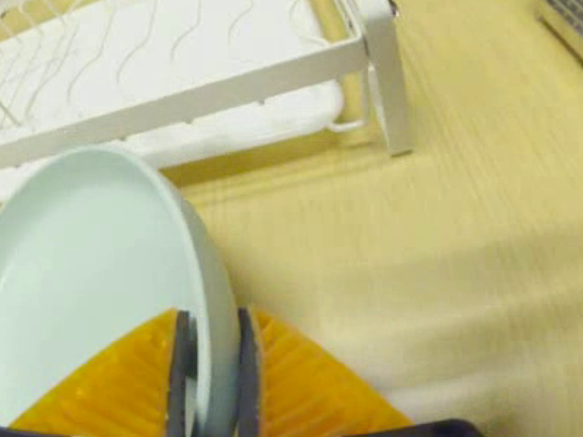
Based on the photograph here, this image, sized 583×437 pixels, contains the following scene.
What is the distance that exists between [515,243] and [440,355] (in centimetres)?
6.1

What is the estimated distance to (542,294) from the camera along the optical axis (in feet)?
0.551

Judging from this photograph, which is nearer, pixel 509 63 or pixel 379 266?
pixel 379 266

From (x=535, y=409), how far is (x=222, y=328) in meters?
0.123

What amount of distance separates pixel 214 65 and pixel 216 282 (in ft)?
0.636

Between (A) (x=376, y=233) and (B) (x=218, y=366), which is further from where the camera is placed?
(A) (x=376, y=233)

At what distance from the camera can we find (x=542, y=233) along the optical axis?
0.598 feet

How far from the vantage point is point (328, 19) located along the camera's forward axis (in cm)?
28.6

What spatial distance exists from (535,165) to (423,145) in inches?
2.30

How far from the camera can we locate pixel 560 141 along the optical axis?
0.203m

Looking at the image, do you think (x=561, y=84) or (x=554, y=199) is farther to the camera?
(x=561, y=84)

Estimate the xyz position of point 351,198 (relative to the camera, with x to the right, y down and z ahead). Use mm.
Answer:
(28, -10, 219)

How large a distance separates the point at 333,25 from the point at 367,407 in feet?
0.859

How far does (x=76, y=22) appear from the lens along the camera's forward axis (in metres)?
0.391

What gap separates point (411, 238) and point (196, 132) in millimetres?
121

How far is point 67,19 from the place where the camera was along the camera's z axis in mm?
392

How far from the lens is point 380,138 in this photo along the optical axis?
23.3 cm

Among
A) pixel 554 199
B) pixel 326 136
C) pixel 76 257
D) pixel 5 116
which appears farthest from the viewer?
pixel 5 116

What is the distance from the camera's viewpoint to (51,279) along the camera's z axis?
21.6cm

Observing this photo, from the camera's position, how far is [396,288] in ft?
0.617

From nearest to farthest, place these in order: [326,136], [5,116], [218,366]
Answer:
[218,366], [326,136], [5,116]

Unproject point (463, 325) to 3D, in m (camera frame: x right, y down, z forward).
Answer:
(0.067, 0.050, 0.171)

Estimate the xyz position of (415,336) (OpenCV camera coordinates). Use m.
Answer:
(0.049, 0.054, 0.174)
